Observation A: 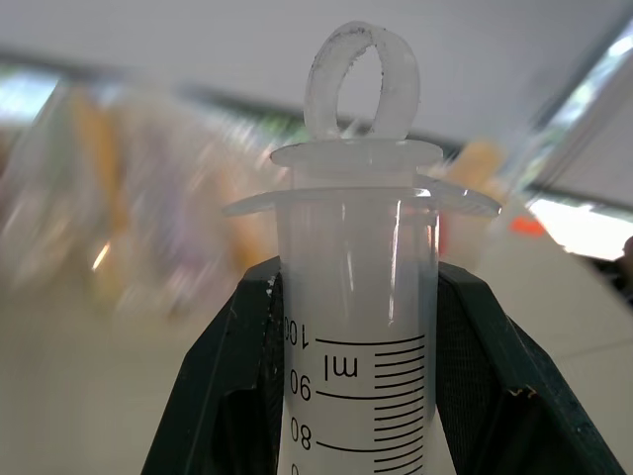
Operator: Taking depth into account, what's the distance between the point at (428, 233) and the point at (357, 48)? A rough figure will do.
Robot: 0.04 metres
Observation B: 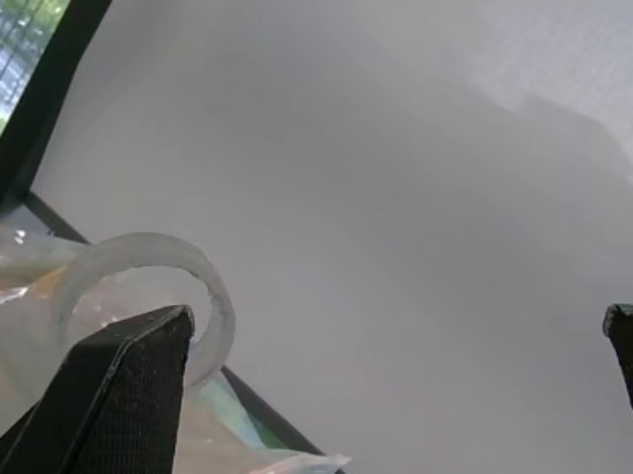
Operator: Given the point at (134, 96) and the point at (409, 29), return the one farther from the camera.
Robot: The point at (134, 96)
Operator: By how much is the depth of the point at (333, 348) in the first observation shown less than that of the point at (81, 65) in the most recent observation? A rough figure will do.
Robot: 0.77 metres
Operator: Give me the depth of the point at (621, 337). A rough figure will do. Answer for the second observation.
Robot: 0.10 metres
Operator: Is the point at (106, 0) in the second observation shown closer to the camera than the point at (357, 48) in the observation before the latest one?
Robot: No
